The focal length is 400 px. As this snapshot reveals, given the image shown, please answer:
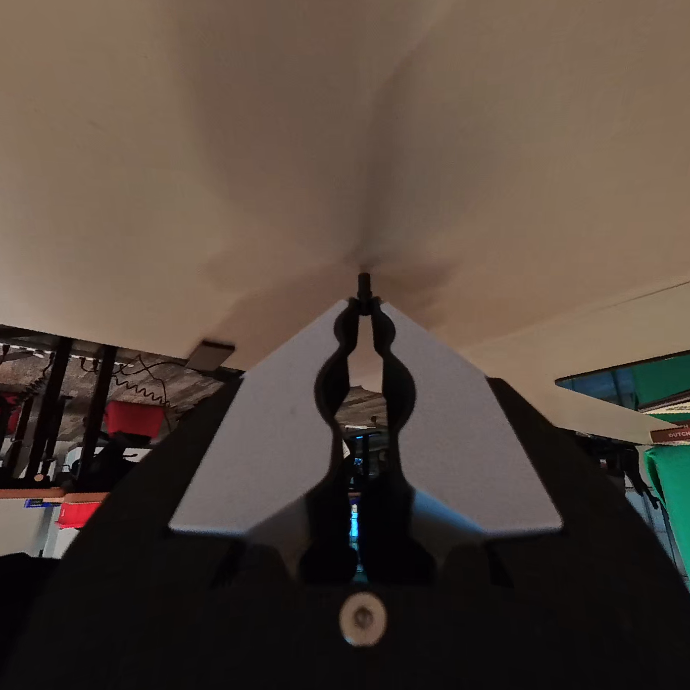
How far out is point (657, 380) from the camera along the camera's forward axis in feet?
1.02

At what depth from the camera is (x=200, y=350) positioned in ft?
0.77

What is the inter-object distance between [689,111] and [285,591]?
0.13 metres

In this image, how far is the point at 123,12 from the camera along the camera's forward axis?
0.08 metres

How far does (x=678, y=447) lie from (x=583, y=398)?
0.58 meters

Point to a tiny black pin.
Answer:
(363,286)

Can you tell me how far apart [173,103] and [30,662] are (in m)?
0.10

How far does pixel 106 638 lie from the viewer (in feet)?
0.17

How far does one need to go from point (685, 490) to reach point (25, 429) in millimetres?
4106

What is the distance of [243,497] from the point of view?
0.229ft

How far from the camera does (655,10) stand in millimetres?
71

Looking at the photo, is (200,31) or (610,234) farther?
(610,234)

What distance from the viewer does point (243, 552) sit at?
0.207ft

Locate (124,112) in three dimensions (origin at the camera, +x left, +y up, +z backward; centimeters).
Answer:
(5.0, 5.3, -9.5)

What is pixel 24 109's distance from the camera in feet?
0.31

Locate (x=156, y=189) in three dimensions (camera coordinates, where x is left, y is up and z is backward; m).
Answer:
(0.053, 0.044, -0.118)

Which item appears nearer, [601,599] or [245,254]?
[601,599]

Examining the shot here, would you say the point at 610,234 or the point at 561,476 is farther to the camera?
the point at 610,234
